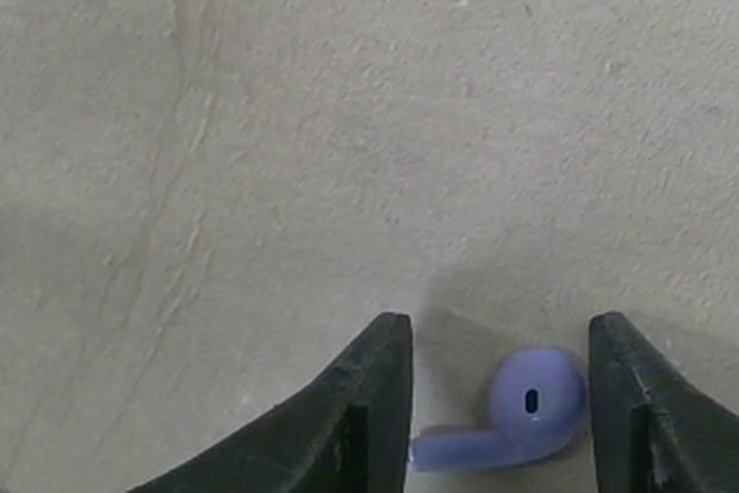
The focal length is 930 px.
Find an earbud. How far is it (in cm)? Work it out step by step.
Pixel: (536, 400)
Edge pixels: (457, 471), (575, 367)
Size in pixels = √((575 - 457)² + (471 - 367)²) = 157 px
True size ≈ 2.7 cm
Distance = focal length · true size / size in pixels = 930 · 2.7 / 157 = 16.0 cm
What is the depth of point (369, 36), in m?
0.157
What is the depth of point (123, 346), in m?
0.170
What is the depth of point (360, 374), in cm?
11.4
